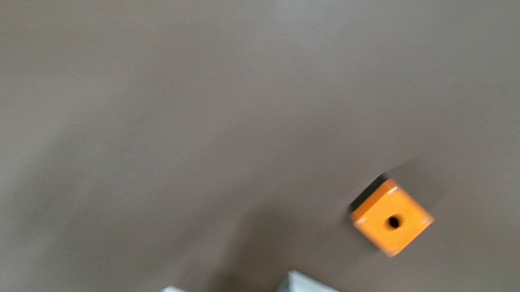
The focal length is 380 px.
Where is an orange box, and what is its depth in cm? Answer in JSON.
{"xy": [385, 214], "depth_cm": 50.8}
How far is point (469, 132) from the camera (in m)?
0.54
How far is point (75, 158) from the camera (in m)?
0.55
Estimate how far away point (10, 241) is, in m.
0.59
